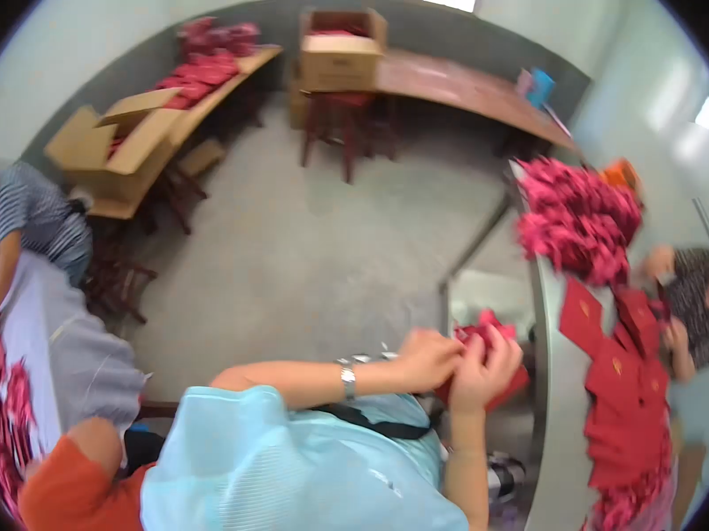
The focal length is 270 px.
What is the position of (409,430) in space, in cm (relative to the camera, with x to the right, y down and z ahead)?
(8.1, 23.8, 33.4)

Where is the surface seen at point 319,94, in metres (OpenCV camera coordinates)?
(-0.216, -1.095, 1.469)

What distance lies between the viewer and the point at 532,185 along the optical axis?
1.819 feet

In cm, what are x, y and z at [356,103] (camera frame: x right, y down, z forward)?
(1.7, -101.4, 147.7)

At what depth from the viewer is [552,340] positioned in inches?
15.86

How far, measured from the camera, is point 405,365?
0.326 m

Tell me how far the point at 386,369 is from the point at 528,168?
24.64 inches

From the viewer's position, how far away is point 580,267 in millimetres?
440

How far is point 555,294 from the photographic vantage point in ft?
1.475

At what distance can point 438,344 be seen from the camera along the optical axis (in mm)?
342

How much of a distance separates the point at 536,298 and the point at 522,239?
0.151 meters

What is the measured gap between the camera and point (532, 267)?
50.4cm

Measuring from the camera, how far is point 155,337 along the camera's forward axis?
45.25 inches

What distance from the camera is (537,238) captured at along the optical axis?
0.496 metres
